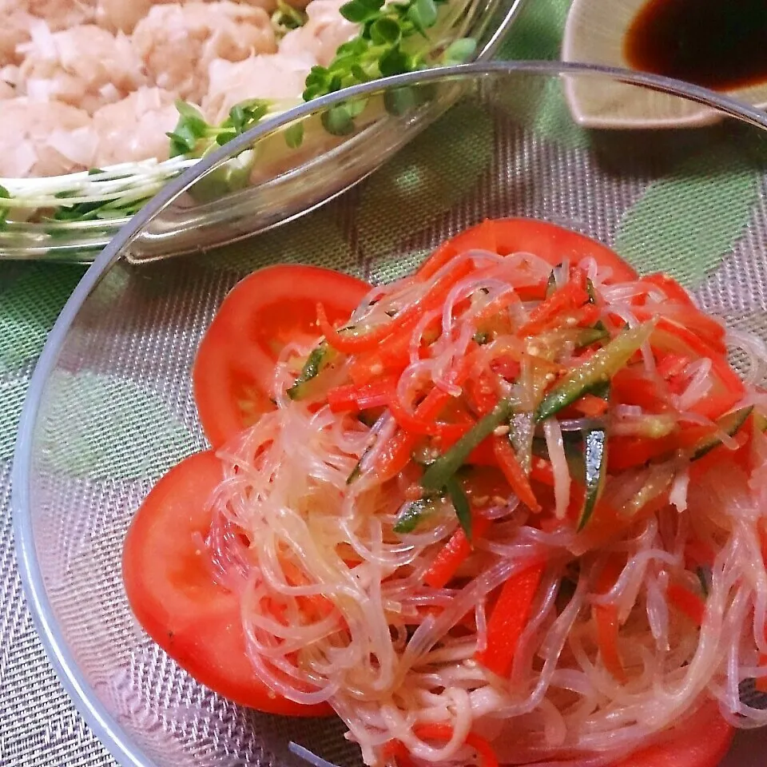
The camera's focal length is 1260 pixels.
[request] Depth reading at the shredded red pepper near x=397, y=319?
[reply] 323 millimeters.
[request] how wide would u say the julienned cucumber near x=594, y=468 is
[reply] 5 millimeters.
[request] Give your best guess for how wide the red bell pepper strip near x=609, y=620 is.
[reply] 5 millimeters.
